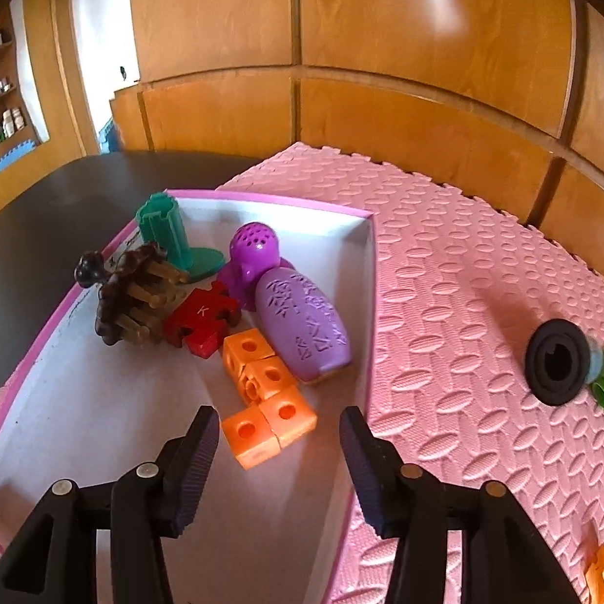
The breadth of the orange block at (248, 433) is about 1.9 cm.
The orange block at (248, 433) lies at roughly 12.4 cm from the camera.
